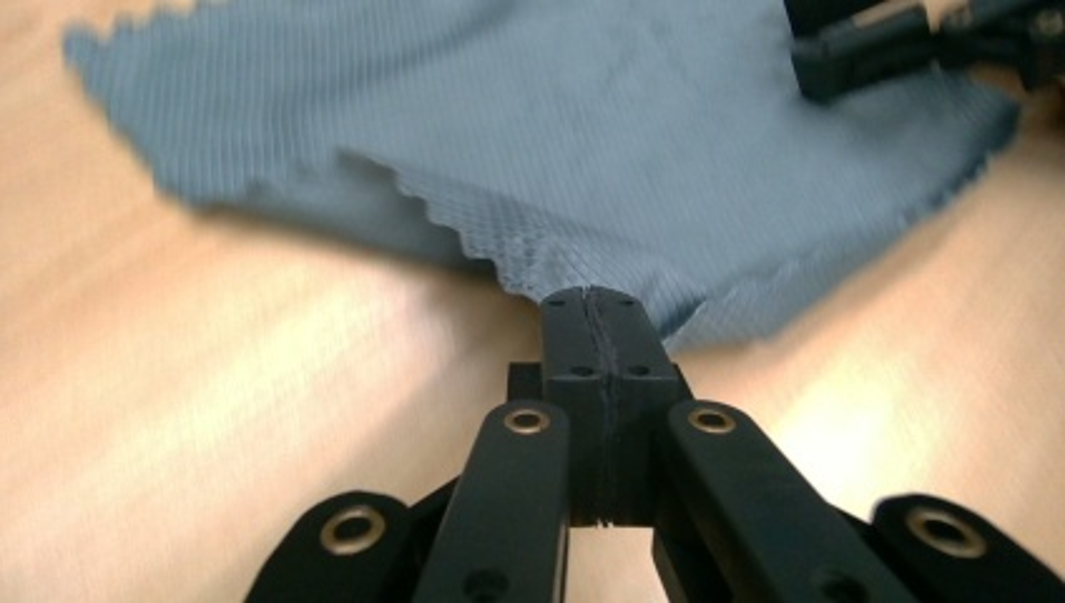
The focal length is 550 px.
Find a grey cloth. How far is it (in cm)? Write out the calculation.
Position in the image: (589, 131)
Opposite edges: (154, 173), (978, 173)
Span in pixels = 978 - 154 = 824 px
True span ≈ 28.4 cm
Distance from the camera = focal length × true span / span in pixels = 550 × 28.4 / 824 = 19.0 cm
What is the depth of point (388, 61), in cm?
19.6
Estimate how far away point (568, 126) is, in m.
0.191
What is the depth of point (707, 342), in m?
0.161
